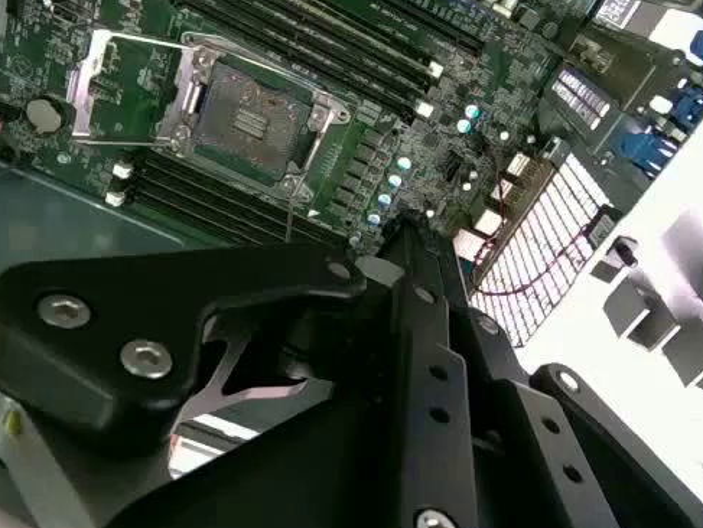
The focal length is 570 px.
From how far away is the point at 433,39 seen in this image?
12.47 inches

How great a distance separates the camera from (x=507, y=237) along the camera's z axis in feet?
1.09

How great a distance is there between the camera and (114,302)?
0.273 ft

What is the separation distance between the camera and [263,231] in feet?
1.25

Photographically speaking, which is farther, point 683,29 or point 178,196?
point 178,196

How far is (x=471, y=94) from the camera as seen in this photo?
12.97 inches

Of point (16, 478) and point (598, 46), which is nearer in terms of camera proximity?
point (16, 478)

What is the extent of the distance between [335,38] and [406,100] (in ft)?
0.17

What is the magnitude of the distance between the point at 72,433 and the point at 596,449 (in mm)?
88

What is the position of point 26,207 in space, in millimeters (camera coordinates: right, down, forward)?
(-192, -33, 346)

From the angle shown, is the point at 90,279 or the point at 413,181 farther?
the point at 413,181

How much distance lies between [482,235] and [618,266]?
0.437 ft

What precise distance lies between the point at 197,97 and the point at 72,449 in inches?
11.67

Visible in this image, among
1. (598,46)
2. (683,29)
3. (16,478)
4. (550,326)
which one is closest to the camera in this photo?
(16,478)

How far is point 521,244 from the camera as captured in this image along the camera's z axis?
1.007 ft

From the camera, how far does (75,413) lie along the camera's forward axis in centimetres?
7.1

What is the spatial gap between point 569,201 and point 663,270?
0.540 feet

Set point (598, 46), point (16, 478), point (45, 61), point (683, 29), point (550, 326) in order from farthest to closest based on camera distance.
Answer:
point (45, 61), point (683, 29), point (598, 46), point (550, 326), point (16, 478)

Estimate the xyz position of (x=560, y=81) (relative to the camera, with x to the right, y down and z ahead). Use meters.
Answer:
(0.111, -0.097, 0.302)

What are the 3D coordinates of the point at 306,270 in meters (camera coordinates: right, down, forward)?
(-0.008, 0.001, 0.111)

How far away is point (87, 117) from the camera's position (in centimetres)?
30.2

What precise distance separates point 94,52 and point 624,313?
351 millimetres

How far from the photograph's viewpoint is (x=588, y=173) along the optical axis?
0.27 metres
